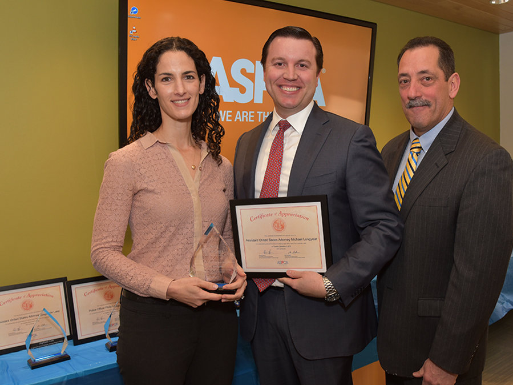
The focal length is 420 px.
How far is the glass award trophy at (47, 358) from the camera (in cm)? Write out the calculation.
Endpoints: (43, 308), (56, 362)
Real span ≈ 26.6 cm
Span in pixels = sqrt((56 - 43)^2 + (362 - 308)^2) = 56 px
Depth = focal length * real span / span in pixels = 420 * 26.6 / 56 = 199.5 cm
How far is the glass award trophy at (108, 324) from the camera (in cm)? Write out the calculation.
Endpoints: (117, 300), (114, 351)
Real span ≈ 25.5 cm
Span in pixels = sqrt((117 - 114)^2 + (351 - 300)^2) = 51 px
Depth = focal length * real span / span in pixels = 420 * 25.5 / 51 = 210.0 cm
